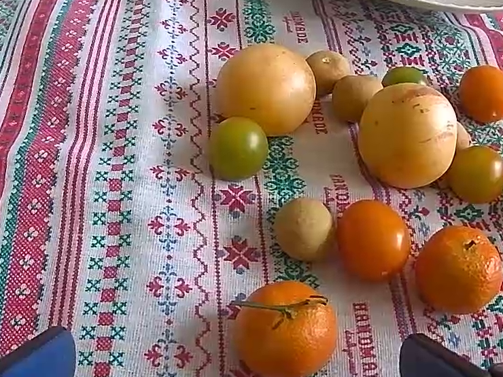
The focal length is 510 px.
1. In the camera's image, would moving the green tomato @ <239, 144> straight to the right head it toward the orange tomato @ <372, 233>?
yes
2. From the camera's spot, on which side of the tan round fruit @ <270, 85> should I tell someone to look for the orange tomato @ <372, 233>, left or right?
right
